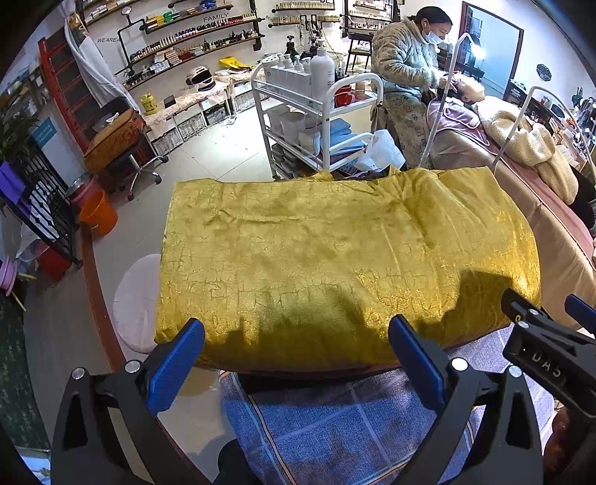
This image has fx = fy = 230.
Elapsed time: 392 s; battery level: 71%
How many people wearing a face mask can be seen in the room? There is one person wearing a face mask.
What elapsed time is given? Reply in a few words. 392 s
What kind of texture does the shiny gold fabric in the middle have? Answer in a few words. crackled, with fine lines
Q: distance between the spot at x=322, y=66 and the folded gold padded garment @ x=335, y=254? 667 mm
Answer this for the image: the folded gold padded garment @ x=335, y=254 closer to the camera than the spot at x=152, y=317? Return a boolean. true
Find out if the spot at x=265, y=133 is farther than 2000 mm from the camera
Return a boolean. false
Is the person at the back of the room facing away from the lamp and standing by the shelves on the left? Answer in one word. No
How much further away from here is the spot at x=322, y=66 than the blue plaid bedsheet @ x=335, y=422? 253 mm
